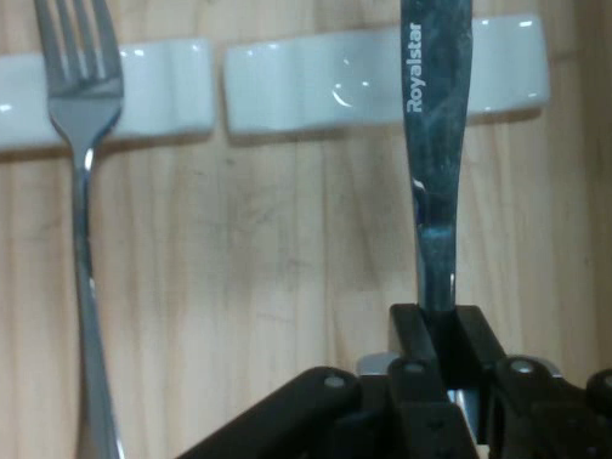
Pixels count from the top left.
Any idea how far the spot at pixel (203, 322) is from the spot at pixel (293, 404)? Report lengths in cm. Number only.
15.3

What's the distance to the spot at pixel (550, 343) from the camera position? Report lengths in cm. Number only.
26.8

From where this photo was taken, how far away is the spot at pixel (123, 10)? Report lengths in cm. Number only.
27.6

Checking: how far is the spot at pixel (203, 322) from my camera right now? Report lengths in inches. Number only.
10.8

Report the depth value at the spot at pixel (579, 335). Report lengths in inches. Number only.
10.5

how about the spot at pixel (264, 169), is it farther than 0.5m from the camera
No.

